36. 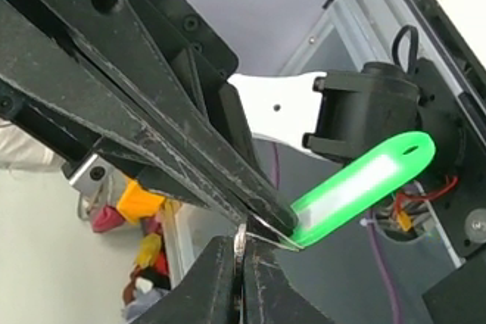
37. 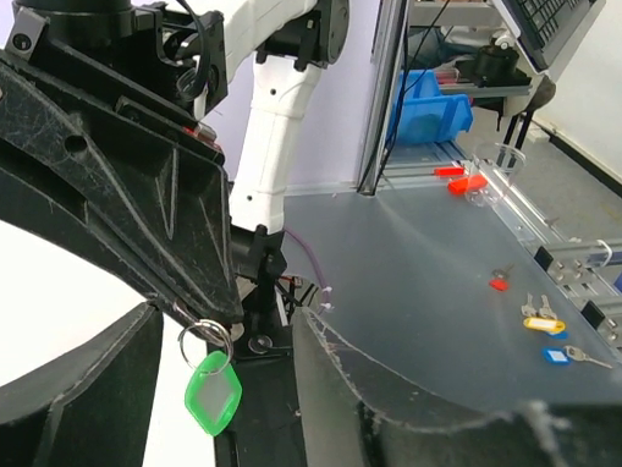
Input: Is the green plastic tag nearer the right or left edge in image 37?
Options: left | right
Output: left
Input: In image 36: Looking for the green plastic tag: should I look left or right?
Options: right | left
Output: right
